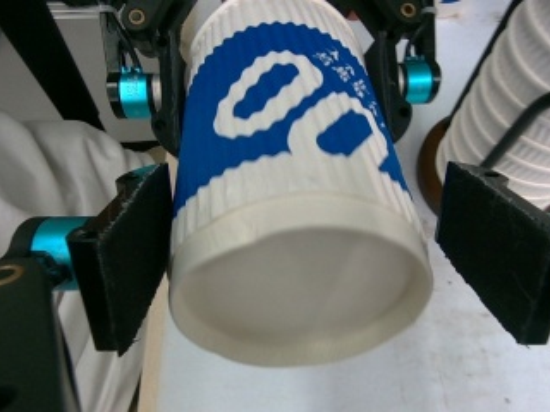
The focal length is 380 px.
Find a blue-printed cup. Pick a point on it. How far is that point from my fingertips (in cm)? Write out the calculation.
Where the fingertips would meet: at (306, 227), depth ≈ 11.2 cm
Blue-printed cup: at (341, 222), depth ≈ 8.0 cm
Ahead = object depth - fingertip depth = 8.0 - 11.2 = -3.2 cm
Right of the fingertips ≈ 0.5 cm
Down from the fingertips ≈ -0.3 cm
Distance = √(ahead² + right² + down²) = √((-3.2)² + 0.5² + (-0.3)²) = 3.3 cm
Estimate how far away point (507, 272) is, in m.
0.08
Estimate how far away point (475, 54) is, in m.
0.32
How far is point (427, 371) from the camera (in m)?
0.21
